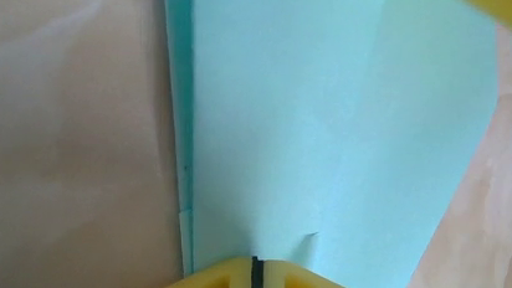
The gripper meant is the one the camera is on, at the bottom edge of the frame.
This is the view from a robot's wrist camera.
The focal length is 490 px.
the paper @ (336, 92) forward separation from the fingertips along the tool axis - 0.8 inches
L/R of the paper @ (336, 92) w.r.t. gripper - right
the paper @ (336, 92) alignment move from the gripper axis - right by 0.6 inches / up by 1.3 inches
